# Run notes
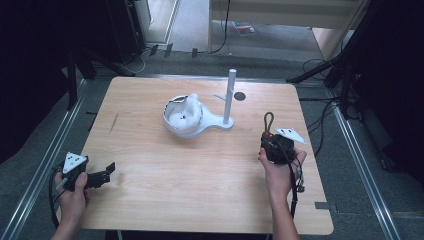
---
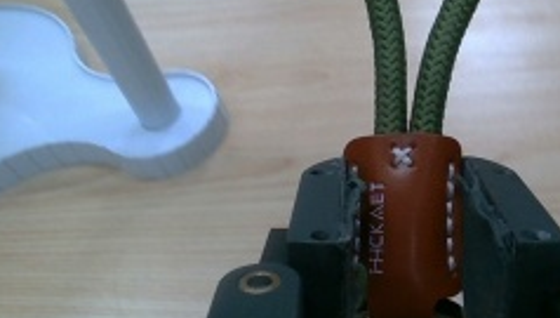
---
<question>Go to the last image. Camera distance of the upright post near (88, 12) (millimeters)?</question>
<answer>210mm.</answer>
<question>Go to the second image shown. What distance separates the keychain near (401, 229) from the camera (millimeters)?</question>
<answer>85mm.</answer>
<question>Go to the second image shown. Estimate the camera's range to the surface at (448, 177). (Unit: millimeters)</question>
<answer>87mm.</answer>
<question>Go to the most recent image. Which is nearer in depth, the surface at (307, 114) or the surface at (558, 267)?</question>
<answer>The surface at (558, 267).</answer>
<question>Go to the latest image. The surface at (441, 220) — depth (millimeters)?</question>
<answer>85mm.</answer>
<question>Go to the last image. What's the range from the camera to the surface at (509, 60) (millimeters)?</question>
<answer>251mm.</answer>
